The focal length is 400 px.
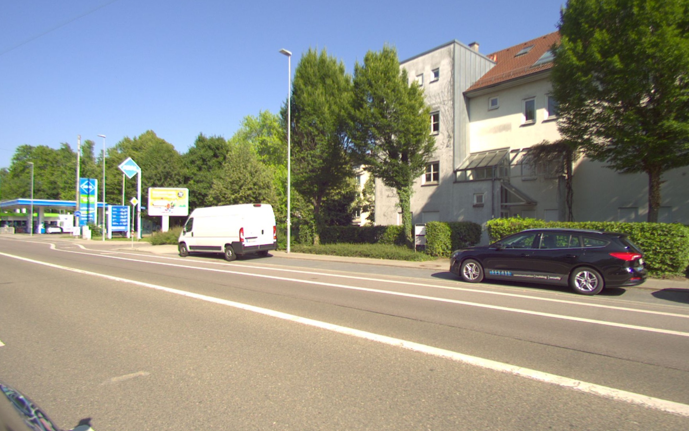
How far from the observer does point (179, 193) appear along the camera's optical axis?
42.4 m

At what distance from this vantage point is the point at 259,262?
17.4 metres

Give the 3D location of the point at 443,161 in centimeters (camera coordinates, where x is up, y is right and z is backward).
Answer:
(289, 551, -2202)

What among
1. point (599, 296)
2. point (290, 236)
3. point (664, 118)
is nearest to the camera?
point (599, 296)

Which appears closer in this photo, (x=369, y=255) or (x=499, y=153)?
(x=369, y=255)

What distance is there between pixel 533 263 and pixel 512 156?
40.7 feet

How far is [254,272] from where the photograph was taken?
1341cm

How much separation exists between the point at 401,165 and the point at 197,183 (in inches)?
1324

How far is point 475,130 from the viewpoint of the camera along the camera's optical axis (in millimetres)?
22259

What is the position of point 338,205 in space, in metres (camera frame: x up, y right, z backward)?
(0.94, -0.55, -37.44)

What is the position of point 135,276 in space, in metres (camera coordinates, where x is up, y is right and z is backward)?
(-1.72, -6.03, -11.62)

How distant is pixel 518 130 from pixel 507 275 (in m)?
12.8

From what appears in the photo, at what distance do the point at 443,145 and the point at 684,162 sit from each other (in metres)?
11.7

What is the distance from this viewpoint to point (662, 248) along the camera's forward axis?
10.9 meters

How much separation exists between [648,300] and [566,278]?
155cm

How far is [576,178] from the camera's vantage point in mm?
18194

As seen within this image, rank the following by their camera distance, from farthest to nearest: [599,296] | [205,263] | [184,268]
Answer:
1. [205,263]
2. [184,268]
3. [599,296]

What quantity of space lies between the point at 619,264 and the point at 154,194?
139 feet

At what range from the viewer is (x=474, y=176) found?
75.6ft

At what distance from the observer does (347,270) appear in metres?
14.0

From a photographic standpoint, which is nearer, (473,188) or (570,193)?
(570,193)

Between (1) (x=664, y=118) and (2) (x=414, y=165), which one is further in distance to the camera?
(2) (x=414, y=165)

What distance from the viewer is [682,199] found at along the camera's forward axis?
15.3 m
